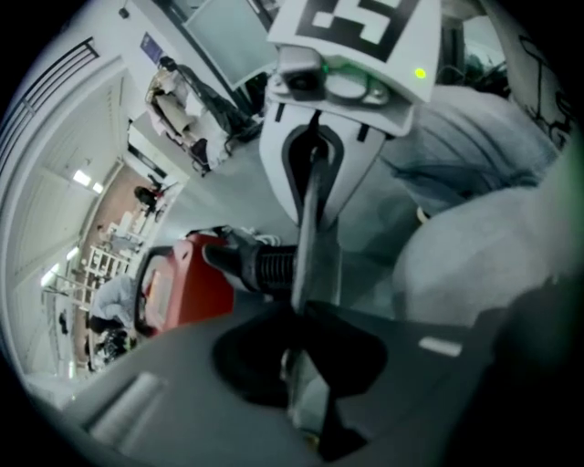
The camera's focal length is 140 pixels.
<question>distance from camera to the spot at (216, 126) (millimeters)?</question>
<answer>I'd say 1318 mm.</answer>
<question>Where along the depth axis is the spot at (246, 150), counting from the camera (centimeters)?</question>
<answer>140 cm.</answer>
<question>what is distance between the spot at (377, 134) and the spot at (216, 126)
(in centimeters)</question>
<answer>Close to 204 cm.</answer>
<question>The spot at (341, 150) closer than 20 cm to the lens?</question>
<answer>yes</answer>
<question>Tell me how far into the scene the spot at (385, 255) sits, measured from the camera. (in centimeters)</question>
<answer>It's 44 cm away.</answer>
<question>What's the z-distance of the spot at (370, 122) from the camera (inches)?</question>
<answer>The camera is 3 in from the spot at (370, 122).</answer>
